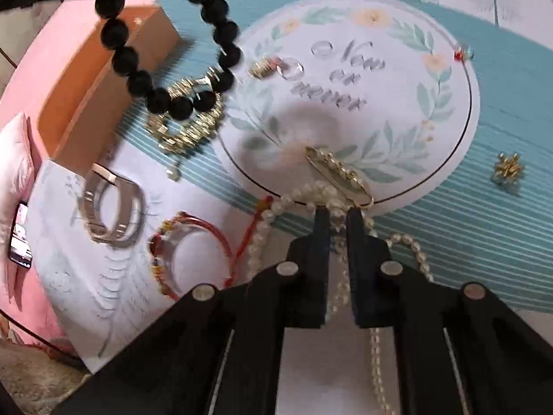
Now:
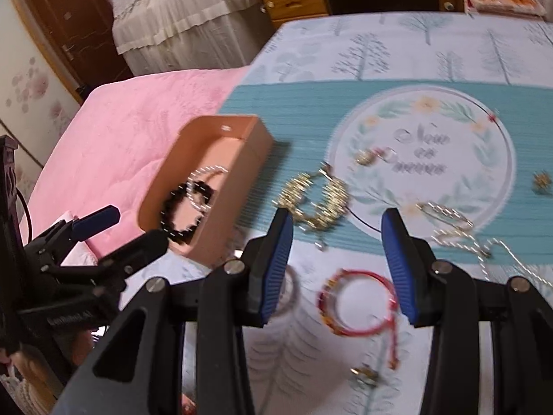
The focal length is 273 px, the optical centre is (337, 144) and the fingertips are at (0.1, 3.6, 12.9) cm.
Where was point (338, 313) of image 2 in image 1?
[173, 267]
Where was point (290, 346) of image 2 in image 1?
[127, 290]
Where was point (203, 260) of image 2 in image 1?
[74, 168]
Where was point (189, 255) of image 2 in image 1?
[58, 158]
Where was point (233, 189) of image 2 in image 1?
[114, 87]
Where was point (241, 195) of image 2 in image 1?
[123, 96]
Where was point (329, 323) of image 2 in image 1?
[157, 275]
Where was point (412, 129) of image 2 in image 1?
[339, 43]
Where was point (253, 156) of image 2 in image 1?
[145, 52]
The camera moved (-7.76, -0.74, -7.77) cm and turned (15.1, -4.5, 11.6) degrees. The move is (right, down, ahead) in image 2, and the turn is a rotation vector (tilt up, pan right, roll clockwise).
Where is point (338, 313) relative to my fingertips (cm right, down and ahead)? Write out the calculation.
In image 1: (173, 267)
Lens distortion: too large to triangulate
Estimated depth: about 19.9 cm
Right of the camera: about 0.1 cm
Down from the camera: about 14.2 cm
From the fingertips = (right, down, depth) - fingertips = (0.1, 14.2, 19.9) - (0.1, 3.6, 12.9) = (0.0, 10.6, 7.0) cm
Between the fingers? no
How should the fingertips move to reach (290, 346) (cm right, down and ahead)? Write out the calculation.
In image 1: (127, 290)
Lens distortion: too large to triangulate
Estimated depth: about 18.7 cm
Right of the camera: about -4.1 cm
Down from the camera: about 17.6 cm
From the fingertips = (right, down, depth) - fingertips = (-4.1, 17.6, 18.7) - (0.1, 3.6, 12.9) = (-4.2, 14.0, 5.8) cm
Between the fingers? no
